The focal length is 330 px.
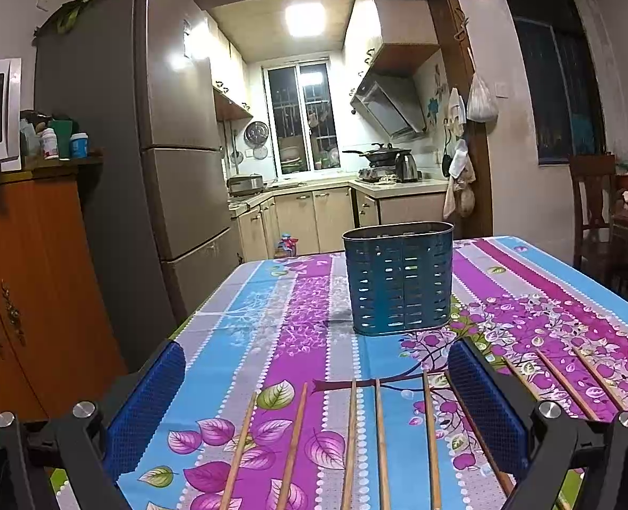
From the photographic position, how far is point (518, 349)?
0.345 meters

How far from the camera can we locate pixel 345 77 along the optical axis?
3381 mm

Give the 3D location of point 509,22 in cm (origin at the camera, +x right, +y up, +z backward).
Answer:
(113.0, 132.3, -125.9)

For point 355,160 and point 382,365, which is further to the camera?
point 355,160

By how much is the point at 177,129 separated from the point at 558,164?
197.2cm

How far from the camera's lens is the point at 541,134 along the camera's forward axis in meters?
1.479

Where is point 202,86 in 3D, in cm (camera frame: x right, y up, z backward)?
(-46.7, 70.3, -118.3)

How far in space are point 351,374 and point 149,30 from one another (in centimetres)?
109.4

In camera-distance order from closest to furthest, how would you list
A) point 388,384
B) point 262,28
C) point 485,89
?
point 388,384 < point 485,89 < point 262,28

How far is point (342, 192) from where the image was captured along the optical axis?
322.9cm

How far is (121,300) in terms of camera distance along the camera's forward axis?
3.213 ft

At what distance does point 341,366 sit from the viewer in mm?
393

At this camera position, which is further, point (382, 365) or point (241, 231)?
point (241, 231)

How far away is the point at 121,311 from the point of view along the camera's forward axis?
0.988 meters

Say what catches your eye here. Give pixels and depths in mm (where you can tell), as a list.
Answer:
- chopsticks (382, 467): 231 mm
- table (596, 302)
- holder (398, 279): 425 mm

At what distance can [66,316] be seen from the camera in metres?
0.707

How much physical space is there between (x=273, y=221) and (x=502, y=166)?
2059mm

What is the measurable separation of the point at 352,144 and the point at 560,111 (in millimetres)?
2413
